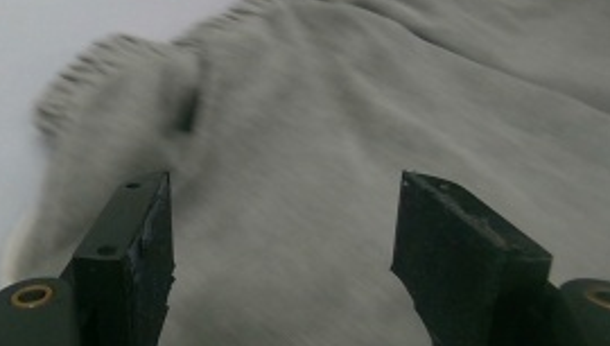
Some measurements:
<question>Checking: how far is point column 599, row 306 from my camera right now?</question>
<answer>Approximately 7.1 cm.</answer>
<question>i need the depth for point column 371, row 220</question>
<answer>Approximately 18.3 cm.</answer>
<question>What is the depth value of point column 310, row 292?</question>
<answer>Approximately 16.2 cm.</answer>
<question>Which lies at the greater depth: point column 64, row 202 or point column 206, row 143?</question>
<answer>Point column 206, row 143.</answer>
